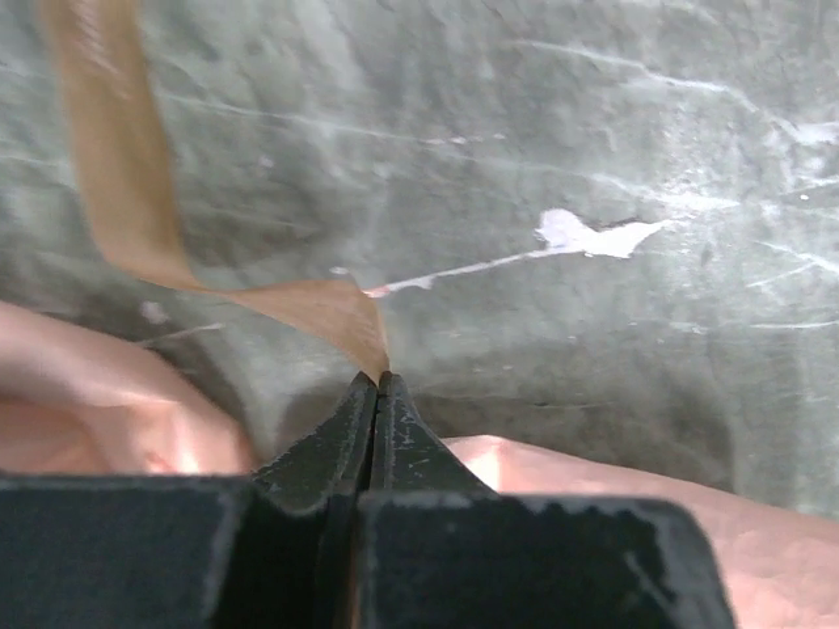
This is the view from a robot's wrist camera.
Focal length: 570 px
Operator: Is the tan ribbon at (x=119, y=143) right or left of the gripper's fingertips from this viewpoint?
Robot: left
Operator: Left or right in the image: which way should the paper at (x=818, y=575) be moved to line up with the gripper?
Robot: left
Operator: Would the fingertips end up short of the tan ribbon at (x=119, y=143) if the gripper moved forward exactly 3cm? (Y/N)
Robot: Y
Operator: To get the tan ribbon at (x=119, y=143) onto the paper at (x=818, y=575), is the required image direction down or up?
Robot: down
